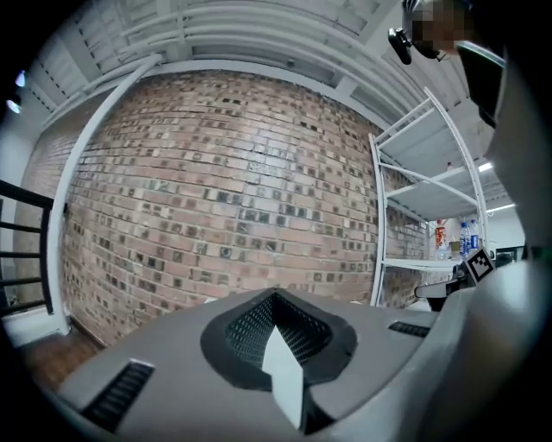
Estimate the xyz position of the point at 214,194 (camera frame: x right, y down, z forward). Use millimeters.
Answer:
(-288, -112, 566)

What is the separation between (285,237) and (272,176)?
0.31 m

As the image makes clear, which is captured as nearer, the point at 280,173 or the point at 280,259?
the point at 280,259

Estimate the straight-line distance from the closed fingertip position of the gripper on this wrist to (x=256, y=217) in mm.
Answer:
496

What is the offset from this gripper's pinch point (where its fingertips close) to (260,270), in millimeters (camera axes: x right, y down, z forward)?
(-81, 180, 450)

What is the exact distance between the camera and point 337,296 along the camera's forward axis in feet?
2.04

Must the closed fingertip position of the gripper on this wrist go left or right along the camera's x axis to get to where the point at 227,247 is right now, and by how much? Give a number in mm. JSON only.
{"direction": "left", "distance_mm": 224}

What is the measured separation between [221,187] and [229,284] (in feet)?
1.46

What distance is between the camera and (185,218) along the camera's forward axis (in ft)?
1.71

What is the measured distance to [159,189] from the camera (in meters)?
0.51

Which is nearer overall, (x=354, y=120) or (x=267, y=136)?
(x=267, y=136)

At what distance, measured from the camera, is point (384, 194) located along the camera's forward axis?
725 millimetres

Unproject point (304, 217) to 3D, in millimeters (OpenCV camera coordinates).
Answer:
(144, -8, 646)

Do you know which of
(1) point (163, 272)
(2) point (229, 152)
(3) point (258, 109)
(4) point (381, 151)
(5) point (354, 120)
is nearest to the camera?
(1) point (163, 272)

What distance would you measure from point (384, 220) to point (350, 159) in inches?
18.56

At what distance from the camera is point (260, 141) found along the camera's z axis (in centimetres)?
65.9

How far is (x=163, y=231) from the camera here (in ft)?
1.60

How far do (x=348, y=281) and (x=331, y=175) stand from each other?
63.1 centimetres

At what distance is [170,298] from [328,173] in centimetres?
105.7

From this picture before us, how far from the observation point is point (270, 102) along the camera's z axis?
2.389 feet

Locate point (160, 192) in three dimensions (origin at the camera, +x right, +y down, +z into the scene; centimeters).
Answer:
(-56.4, -12.6, 50.6)

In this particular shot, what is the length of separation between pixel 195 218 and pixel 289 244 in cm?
45.0

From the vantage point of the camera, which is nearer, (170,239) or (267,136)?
(170,239)

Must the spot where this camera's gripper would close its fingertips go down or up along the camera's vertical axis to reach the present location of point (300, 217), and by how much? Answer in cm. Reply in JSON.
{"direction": "up", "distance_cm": 5.7}

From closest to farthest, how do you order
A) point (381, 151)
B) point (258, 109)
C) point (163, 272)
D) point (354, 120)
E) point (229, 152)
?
1. point (163, 272)
2. point (229, 152)
3. point (258, 109)
4. point (381, 151)
5. point (354, 120)

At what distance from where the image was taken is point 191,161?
562 mm

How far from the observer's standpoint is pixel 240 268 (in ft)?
1.78
